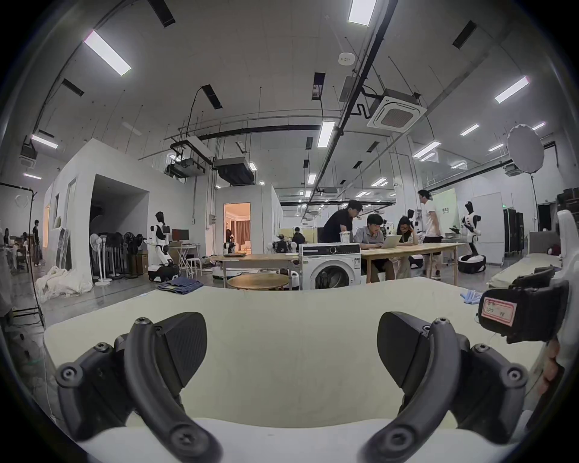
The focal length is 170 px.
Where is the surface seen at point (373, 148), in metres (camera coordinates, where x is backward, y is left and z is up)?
(-7.392, -4.249, 4.224)

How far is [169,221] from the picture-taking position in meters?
4.769

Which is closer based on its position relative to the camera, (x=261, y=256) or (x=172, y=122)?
(x=261, y=256)

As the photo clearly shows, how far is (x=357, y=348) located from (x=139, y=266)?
5.208 meters

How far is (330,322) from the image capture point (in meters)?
0.626

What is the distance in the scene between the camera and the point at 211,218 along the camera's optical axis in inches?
248.10

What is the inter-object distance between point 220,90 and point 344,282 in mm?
5853

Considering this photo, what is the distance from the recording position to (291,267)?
1.758m

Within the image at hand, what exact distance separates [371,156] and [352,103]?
6.432 meters

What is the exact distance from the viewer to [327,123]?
3348 millimetres

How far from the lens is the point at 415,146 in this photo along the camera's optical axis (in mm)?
6120

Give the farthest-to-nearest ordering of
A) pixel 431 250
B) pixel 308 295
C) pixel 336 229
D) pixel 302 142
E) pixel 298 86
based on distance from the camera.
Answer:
pixel 302 142
pixel 298 86
pixel 336 229
pixel 431 250
pixel 308 295

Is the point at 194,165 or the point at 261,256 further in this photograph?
the point at 194,165

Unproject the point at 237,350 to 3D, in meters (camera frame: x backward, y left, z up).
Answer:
(-0.435, 0.162, -0.366)

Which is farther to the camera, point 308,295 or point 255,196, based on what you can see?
point 255,196

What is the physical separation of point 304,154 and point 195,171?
18.054 feet

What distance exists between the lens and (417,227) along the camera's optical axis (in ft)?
12.246

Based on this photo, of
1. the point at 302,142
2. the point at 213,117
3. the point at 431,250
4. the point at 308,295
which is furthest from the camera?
the point at 302,142

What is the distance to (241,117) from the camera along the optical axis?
516.8 centimetres

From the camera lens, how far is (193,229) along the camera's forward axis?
230.31 inches

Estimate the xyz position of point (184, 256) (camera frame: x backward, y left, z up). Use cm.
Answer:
(-420.4, 294.6, -68.0)

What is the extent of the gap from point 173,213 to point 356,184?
907.1cm

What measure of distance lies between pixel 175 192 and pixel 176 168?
0.849 meters
